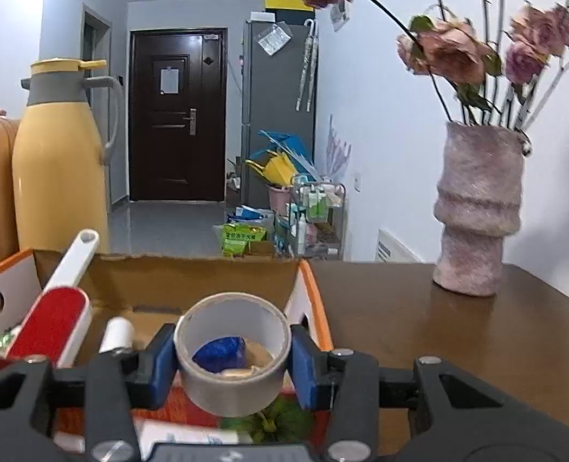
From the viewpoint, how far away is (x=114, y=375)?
79 millimetres

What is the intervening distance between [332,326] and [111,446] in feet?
1.333

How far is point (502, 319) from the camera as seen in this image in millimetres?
472

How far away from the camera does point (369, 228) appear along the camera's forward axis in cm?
174.8

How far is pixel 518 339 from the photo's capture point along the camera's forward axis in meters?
0.418

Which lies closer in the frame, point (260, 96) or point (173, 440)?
point (173, 440)

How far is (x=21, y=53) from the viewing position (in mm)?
2198

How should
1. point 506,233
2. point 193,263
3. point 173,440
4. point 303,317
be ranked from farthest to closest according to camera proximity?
point 506,233
point 193,263
point 303,317
point 173,440

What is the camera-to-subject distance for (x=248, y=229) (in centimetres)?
283.4

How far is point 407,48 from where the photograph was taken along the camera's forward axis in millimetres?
541

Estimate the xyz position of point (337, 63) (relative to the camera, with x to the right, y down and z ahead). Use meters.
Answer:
(0.346, -1.019, 2.305)

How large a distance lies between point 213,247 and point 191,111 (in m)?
2.064

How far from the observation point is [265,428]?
0.734ft

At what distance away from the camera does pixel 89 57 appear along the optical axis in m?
3.459

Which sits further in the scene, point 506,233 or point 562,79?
point 562,79

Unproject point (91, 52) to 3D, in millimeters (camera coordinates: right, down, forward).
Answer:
(-1934, -1868, 3524)

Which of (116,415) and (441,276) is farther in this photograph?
(441,276)

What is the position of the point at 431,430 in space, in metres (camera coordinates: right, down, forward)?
(0.026, 0.034, 0.061)

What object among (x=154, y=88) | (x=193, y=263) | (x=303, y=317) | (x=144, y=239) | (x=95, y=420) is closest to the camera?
(x=95, y=420)

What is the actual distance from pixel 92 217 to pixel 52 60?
0.231 m

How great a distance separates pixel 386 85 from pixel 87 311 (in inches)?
58.44

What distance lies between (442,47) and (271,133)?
2.539 m

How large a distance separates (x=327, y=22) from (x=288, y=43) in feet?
1.546
